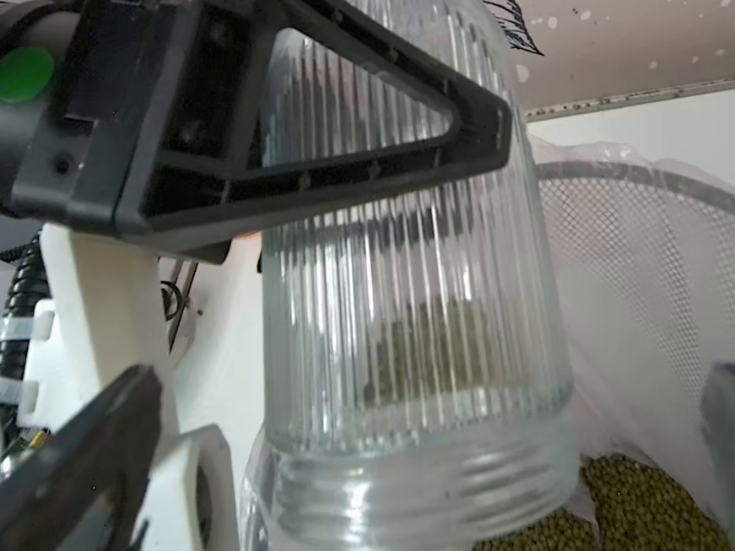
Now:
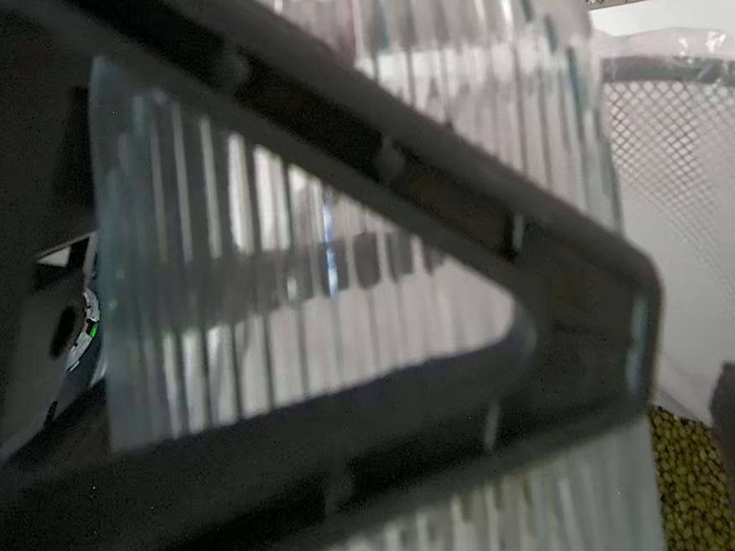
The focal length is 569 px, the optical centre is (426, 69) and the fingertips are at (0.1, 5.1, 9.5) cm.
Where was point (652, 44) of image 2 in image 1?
[586, 153]
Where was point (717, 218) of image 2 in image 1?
[641, 277]
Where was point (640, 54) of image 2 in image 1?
[578, 159]
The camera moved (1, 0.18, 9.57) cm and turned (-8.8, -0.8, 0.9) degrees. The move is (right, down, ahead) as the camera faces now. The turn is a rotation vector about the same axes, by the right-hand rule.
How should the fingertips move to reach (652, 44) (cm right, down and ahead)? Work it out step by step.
Match in image 1: (586, 153)
Lens distortion: small
With the camera's turn undone = (586, 153) rotated by (8.8, 0.8, -0.9) degrees = (594, 63)
Disparity in x = 594 − 652 = -58 px
Pixels from centre = 594 − 426 = 168 px
Depth = (focal length × move right − pixels from centre × move ahead) / disparity = (569 × 1 − 168 × 9.57) / (-58) = (569 − 1607.76) / (-58) = -1038.76 / (-58) = 17.9 cm
Right of the camera = (x − centre x) × depth / focal length = (652 − 426) × 17.9 / 569 = 7.1 cm
Down from the camera = (y − centre y) × depth / focal length = (44 − 69) × 17.9 / 569 = -0.8 cm
Offset = (right, down, depth) − fingertips = (7.1, -0.8, 17.9) − (0.1, 5.1, 9.5) = (7.0, -5.9, 8.4) cm
Between the fingers? no
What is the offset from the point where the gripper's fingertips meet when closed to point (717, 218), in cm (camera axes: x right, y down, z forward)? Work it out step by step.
Match in image 1: (641, 277)
Lens distortion: small
With the camera's turn undone = (641, 277) rotated by (8.8, 0.8, -0.9) degrees = (643, 180)
Disparity in x = 643 − 717 = -74 px
Pixels from centre = 643 − 426 = 217 px
Depth = (focal length × move right − pixels from centre × move ahead) / disparity = (569 × 1 − 217 × 9.57) / (-74) = (569 − 2076.69) / (-74) = -1507.69 / (-74) = 20.4 cm
Right of the camera ≈ 10.5 cm
Down from the camera ≈ 5.0 cm
Offset = (right, down, depth) − fingertips = (10.5, 5.0, 20.4) − (0.1, 5.1, 9.5) = (10.4, -0.1, 10.9) cm
Between the fingers? no
